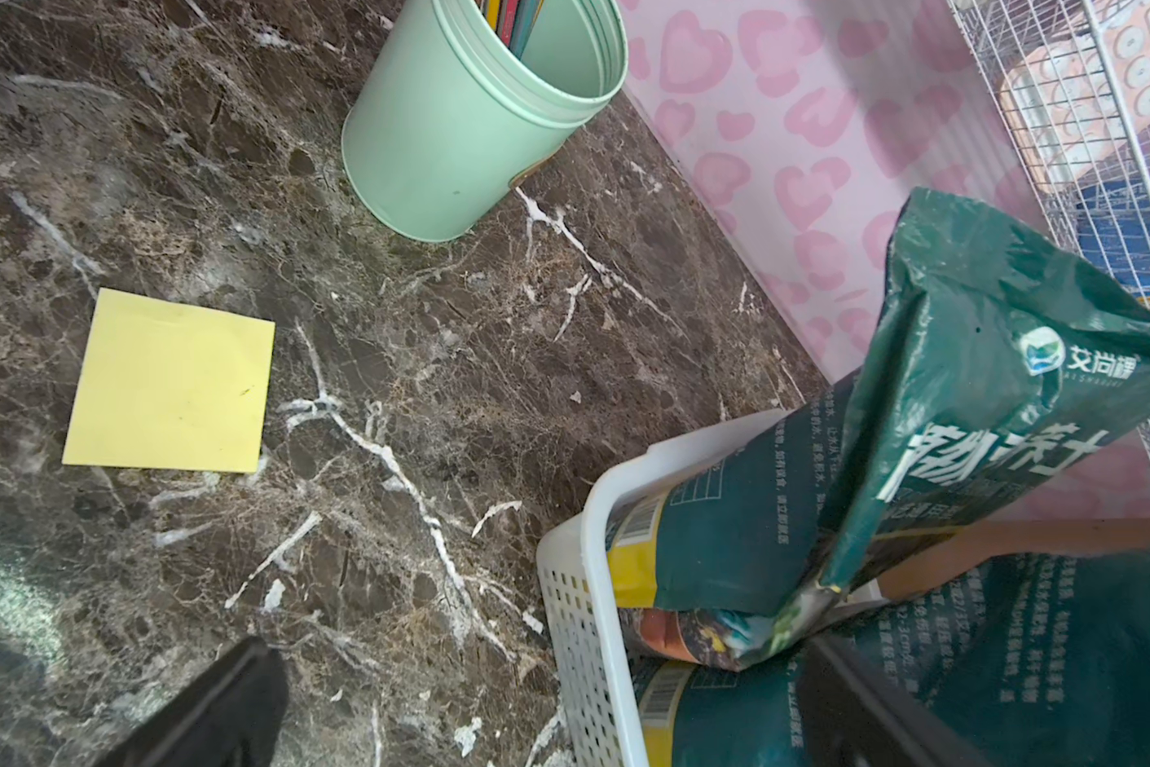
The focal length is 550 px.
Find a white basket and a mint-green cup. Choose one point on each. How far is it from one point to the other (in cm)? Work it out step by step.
White basket: pixel (572, 557), depth ~ 29.5 cm
Mint-green cup: pixel (458, 120), depth ~ 27.7 cm
Offset across the image ~ 22.1 cm
Depth offset = 29.5 - 27.7 = 1.8 cm
Distance = sqrt(offset across the image**2 + depth offset**2) = sqrt(22.1**2 + 1.8**2) = 22.2 cm
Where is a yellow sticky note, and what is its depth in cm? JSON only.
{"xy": [175, 368], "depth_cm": 27.3}
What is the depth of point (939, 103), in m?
0.462
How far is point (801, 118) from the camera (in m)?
0.519
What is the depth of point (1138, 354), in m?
0.195
